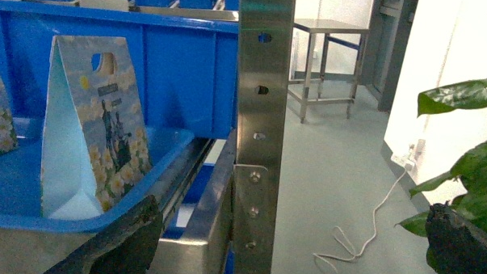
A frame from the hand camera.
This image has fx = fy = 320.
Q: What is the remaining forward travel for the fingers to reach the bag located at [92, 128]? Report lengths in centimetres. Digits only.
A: 15.1
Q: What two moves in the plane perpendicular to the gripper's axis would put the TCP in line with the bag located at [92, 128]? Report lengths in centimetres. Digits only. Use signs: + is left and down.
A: 15.1, 5.7
